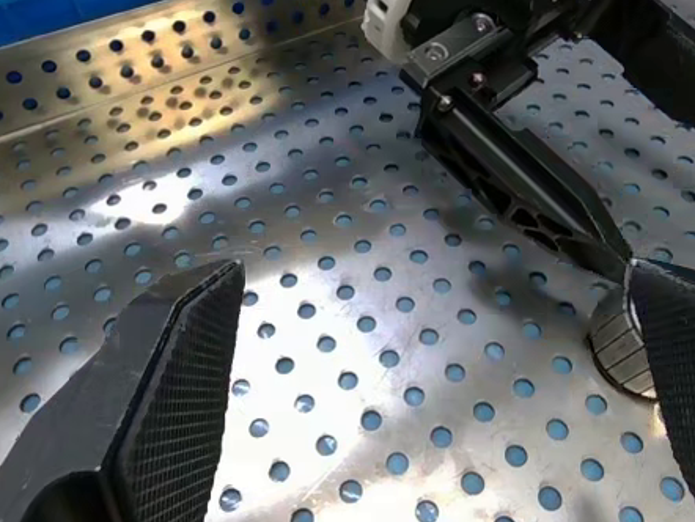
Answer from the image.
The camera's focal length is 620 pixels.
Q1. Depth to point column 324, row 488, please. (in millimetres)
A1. Around 178 mm

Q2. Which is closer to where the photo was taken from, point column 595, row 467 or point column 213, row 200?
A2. Point column 595, row 467

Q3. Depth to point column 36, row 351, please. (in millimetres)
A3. Around 212 mm

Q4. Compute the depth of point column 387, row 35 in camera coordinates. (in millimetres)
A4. Around 191 mm

